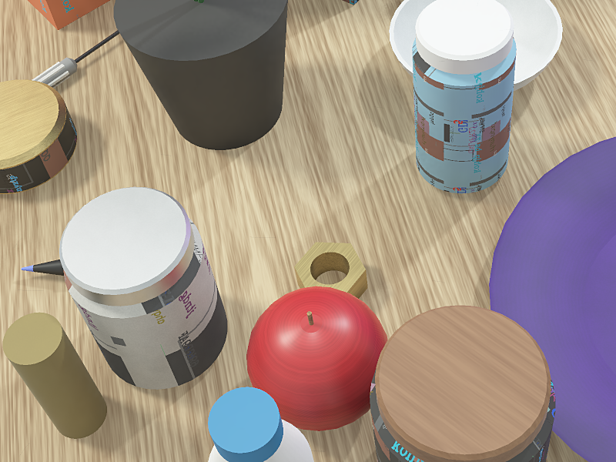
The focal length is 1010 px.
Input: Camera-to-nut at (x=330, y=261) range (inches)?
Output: 25.0 inches.
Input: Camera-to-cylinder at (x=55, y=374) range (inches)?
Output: 21.1 inches.
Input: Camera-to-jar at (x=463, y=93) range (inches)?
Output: 23.1 inches.
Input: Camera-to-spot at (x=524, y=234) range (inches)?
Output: 24.6 inches.
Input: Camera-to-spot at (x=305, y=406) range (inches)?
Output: 20.9 inches.
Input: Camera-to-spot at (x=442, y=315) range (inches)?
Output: 19.3 inches.
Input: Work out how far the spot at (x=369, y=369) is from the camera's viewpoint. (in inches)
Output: 21.1 inches.
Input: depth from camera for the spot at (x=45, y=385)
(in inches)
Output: 21.3 inches.
